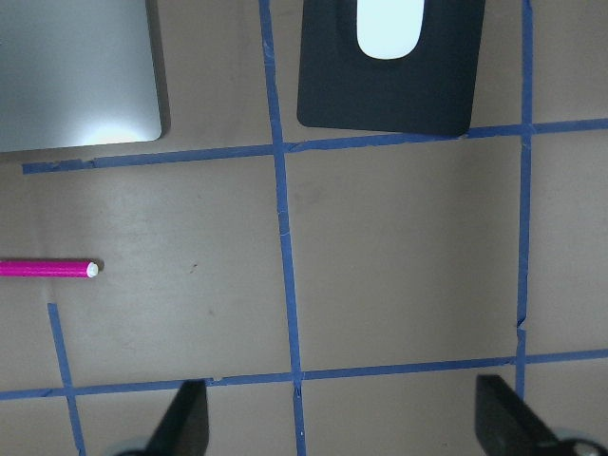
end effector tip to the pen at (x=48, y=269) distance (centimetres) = 38.0
